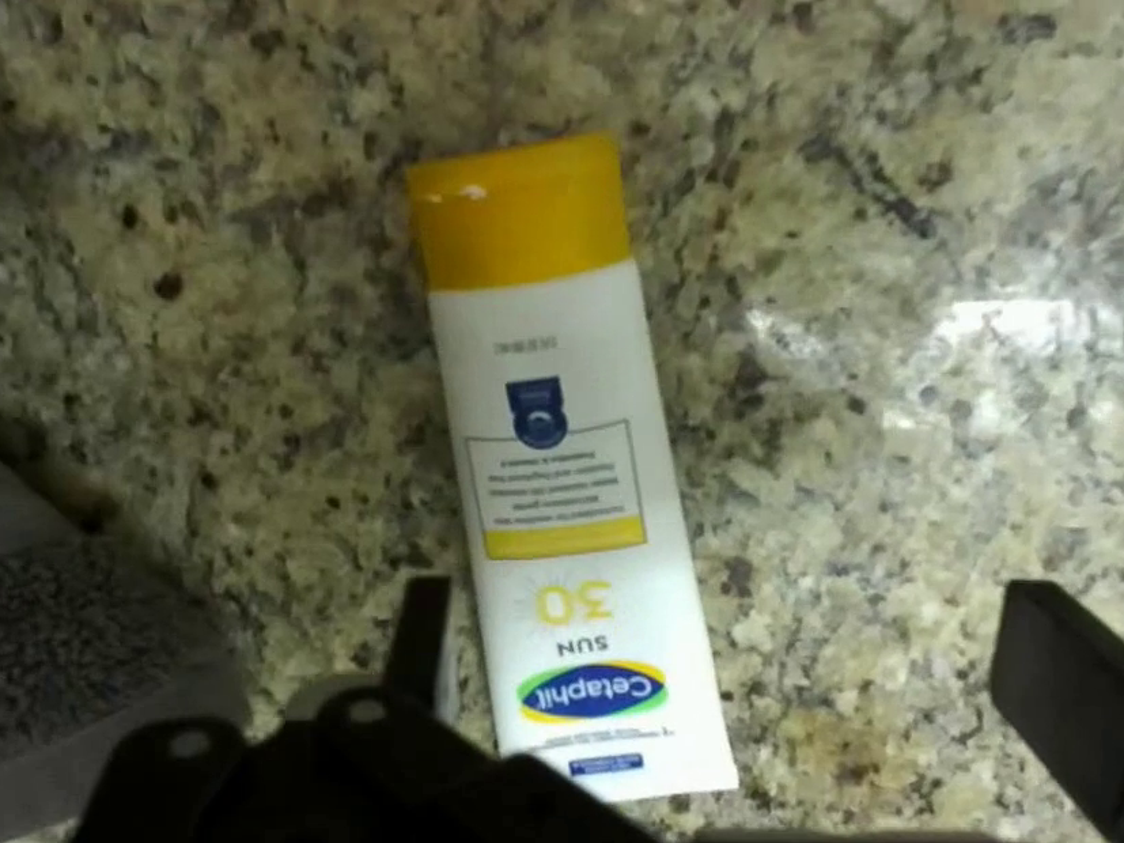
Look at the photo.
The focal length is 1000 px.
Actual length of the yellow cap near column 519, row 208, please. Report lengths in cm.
4.0 cm
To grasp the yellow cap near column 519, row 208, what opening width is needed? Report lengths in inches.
1.0 in
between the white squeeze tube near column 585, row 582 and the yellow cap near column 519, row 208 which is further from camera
the white squeeze tube
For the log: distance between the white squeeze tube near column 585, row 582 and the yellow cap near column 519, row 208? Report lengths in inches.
3.2 in
